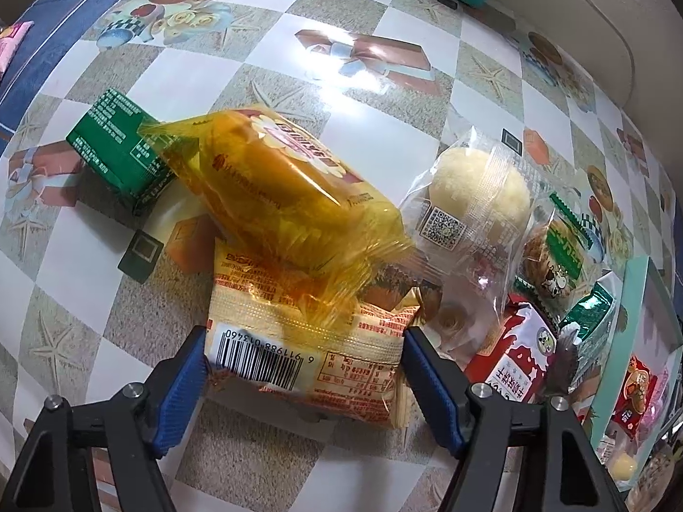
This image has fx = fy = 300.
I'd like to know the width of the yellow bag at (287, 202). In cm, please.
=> About 5.1 cm
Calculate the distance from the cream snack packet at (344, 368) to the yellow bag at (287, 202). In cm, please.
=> About 6.4 cm
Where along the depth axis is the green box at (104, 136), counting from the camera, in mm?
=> About 124 mm
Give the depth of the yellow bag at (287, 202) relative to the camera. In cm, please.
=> About 9.8 cm
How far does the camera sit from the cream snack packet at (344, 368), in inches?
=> About 4.2 in
